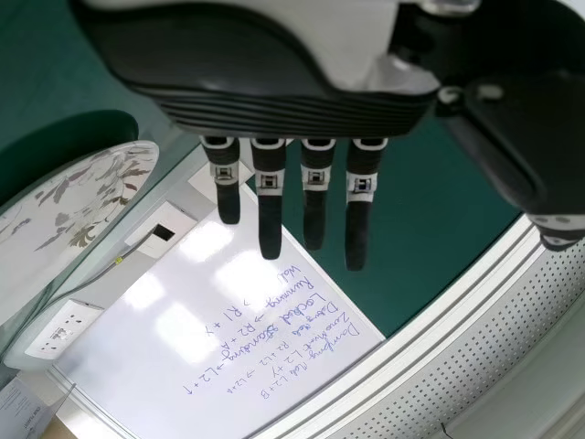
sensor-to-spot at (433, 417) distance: 766 mm
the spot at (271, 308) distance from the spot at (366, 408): 332 mm
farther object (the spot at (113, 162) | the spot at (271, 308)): the spot at (271, 308)
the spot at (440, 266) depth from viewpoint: 681 mm
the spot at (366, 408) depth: 724 mm
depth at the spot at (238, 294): 668 mm
